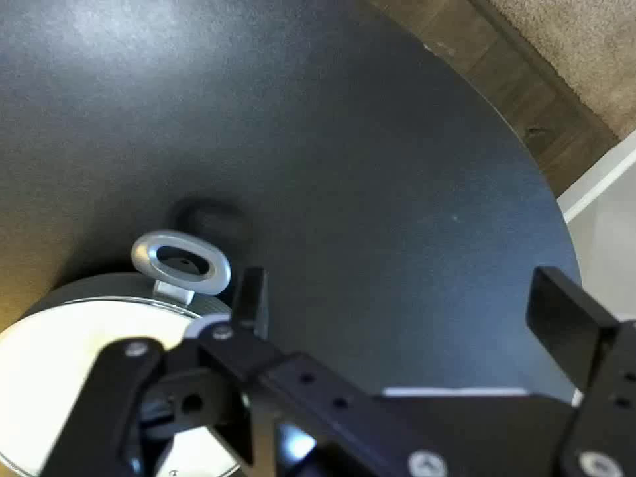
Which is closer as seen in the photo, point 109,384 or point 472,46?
point 109,384

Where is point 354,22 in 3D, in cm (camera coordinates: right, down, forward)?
(2.9, -17.6, 39.7)

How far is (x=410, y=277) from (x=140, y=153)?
291 millimetres

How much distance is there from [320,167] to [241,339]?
0.35 m

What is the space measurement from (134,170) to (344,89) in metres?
0.20

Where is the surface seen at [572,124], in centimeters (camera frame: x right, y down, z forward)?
(70.4, -31.6, 136.5)

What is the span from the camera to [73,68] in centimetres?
39.2

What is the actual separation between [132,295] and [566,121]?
4.334 ft

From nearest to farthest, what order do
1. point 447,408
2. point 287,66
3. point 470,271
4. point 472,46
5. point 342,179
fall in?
1. point 447,408
2. point 287,66
3. point 342,179
4. point 470,271
5. point 472,46

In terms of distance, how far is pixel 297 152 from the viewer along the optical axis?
44.0cm

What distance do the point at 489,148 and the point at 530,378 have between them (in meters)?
0.30

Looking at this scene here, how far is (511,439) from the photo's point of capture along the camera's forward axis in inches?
3.37

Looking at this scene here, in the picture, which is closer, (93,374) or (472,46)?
(93,374)

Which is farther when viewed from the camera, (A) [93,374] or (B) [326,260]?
(B) [326,260]

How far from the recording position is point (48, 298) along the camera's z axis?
16.91 inches

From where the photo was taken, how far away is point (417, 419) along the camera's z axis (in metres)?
0.09

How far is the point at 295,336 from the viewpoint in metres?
0.53

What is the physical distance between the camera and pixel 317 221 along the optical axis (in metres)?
0.47

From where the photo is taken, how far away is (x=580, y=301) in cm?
13.5

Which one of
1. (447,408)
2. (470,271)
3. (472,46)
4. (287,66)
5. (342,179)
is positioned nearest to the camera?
(447,408)

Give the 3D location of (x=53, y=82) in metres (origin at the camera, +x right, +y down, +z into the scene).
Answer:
(-0.217, -0.128, 0.395)

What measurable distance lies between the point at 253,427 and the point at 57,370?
0.43 meters

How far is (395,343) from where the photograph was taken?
547 millimetres
